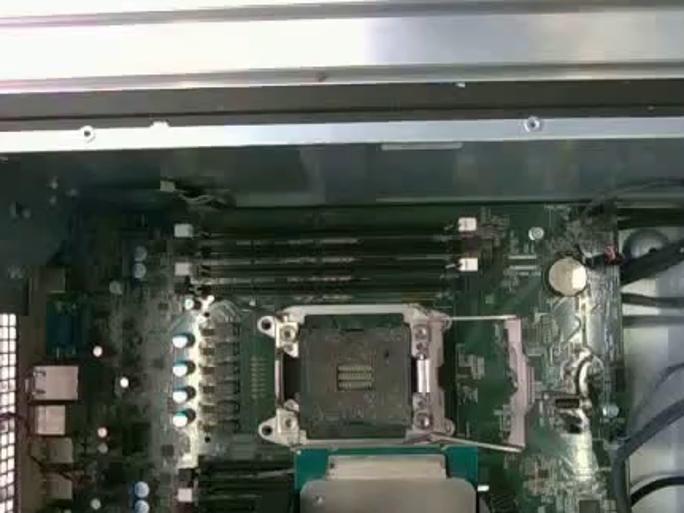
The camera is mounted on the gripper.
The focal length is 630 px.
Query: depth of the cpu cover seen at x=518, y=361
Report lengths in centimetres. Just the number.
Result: 33
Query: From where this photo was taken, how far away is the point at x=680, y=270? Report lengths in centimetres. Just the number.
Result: 35
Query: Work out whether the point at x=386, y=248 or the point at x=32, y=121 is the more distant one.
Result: point at x=386, y=248
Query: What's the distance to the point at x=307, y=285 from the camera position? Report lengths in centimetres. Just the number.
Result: 34
